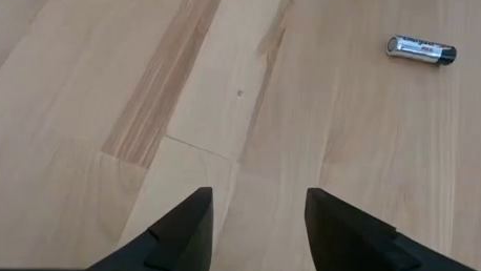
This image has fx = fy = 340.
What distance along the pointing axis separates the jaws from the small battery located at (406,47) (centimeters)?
Something like 16 centimeters.
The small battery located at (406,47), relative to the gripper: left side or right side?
Easy: right.
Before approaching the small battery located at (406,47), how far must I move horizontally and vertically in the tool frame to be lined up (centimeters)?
Go 12 centimeters right and 3 centimeters up.
